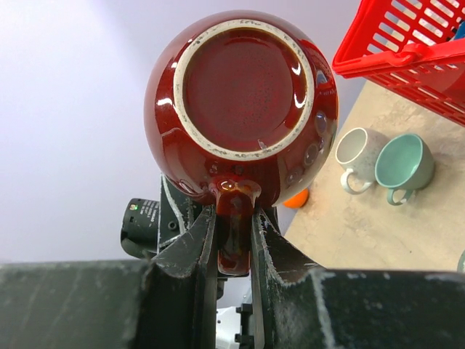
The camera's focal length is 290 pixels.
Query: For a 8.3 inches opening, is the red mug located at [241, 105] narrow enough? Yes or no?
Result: yes
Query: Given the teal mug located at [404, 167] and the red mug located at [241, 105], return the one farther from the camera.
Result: the teal mug
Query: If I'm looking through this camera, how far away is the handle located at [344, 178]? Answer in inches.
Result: 20.7 inches
